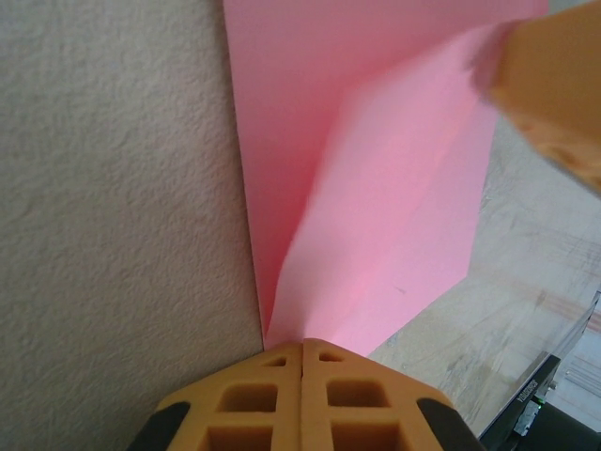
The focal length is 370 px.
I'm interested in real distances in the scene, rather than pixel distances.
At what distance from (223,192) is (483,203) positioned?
0.370 ft

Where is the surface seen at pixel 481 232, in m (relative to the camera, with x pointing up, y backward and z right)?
(-0.004, -0.149, 0.075)

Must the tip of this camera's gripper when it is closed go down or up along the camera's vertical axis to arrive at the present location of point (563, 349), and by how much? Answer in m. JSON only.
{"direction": "down", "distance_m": 0.138}

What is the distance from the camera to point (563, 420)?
1.153ft

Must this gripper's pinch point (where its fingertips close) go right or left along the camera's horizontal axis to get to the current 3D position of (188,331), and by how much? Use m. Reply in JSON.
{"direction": "left", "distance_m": 0.021}

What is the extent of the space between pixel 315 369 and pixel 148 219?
1.74 inches

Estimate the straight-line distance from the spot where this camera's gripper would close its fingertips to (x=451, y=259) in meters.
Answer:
0.07

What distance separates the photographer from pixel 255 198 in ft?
0.22

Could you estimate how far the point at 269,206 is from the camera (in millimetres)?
70

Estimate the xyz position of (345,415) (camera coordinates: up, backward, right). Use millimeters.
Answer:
(-31, -59, 8)

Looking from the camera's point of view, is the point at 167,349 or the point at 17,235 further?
the point at 167,349

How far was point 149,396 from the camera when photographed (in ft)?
0.22

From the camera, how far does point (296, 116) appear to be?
0.07 meters

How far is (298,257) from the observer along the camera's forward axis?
80 millimetres

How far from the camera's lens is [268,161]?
0.07 m

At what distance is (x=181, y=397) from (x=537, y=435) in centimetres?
41.4

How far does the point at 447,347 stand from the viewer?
0.17 metres

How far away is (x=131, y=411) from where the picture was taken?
0.218 ft

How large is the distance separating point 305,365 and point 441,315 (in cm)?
9.6

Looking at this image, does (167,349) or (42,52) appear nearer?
(42,52)

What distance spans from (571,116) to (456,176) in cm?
5.5

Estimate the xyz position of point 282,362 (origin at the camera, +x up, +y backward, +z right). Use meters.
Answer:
(-0.031, -0.081, -0.003)

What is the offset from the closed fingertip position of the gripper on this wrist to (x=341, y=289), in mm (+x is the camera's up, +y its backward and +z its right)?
(17, -1, 11)

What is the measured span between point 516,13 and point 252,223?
99 mm

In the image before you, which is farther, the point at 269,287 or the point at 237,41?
the point at 269,287
